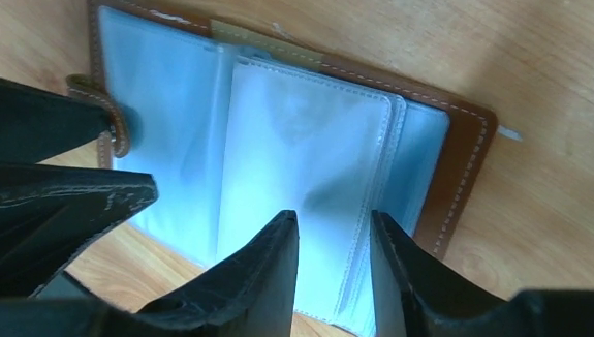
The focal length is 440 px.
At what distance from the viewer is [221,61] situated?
0.504 feet

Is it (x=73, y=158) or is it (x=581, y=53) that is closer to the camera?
(x=581, y=53)

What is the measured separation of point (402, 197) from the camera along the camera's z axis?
0.469 ft

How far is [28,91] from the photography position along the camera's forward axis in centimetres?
16.4

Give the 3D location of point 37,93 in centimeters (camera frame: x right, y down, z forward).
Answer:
(-9.2, -2.7, 16.6)

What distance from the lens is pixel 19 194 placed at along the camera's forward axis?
0.420 ft

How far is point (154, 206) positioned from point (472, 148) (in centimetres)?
13.4

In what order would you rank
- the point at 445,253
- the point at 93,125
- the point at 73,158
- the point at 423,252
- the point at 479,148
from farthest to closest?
the point at 73,158 → the point at 93,125 → the point at 445,253 → the point at 479,148 → the point at 423,252

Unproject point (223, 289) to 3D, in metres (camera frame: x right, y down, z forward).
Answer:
(-0.013, 0.022, 0.083)

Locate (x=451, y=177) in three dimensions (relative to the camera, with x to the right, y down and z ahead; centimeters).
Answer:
(4.9, 0.3, 13.6)

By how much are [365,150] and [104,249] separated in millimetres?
171

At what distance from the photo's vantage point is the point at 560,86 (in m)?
0.12

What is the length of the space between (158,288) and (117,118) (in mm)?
98

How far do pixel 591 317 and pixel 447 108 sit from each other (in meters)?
0.11

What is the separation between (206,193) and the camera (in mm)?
179

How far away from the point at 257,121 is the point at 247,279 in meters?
0.08

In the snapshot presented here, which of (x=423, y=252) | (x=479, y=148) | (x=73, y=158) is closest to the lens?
(x=423, y=252)

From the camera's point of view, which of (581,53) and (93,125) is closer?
(581,53)

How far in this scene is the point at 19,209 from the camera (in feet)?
0.43

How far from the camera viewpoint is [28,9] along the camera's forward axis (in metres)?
0.20

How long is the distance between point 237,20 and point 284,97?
3.4cm

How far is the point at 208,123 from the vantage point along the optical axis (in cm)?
16.6

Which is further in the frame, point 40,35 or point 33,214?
point 40,35
